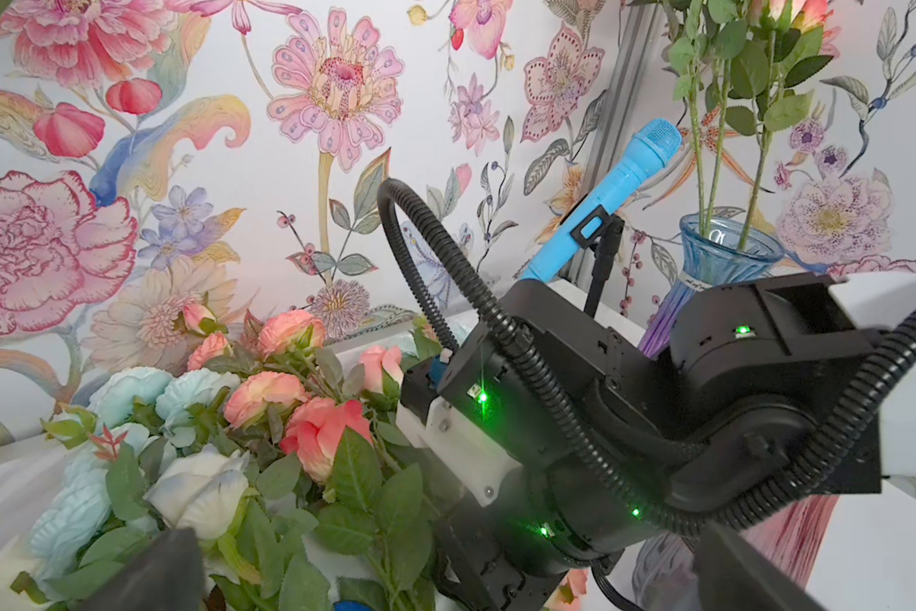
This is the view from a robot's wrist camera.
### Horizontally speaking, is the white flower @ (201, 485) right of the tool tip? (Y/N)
N.

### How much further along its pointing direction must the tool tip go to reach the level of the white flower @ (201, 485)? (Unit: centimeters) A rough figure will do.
About 18 cm along the axis.

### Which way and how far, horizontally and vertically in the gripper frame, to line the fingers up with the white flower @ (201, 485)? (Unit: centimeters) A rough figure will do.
It's 16 cm left and 18 cm down.

